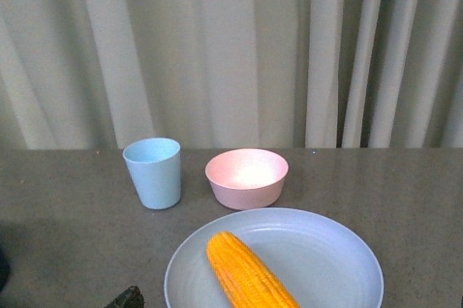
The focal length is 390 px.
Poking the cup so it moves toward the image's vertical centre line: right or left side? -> Left.
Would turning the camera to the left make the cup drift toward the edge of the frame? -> No.
